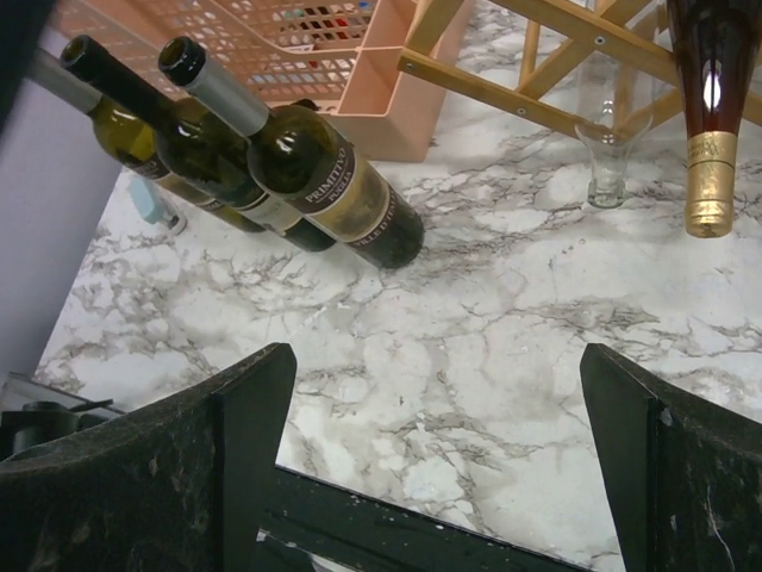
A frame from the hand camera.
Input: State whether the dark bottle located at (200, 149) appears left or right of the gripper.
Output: Left.
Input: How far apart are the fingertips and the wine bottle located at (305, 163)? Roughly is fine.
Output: ~11 inches.
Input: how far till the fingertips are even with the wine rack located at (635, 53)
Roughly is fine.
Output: ~11 inches.
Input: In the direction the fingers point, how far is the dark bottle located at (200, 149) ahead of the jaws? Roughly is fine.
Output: ~11 inches.
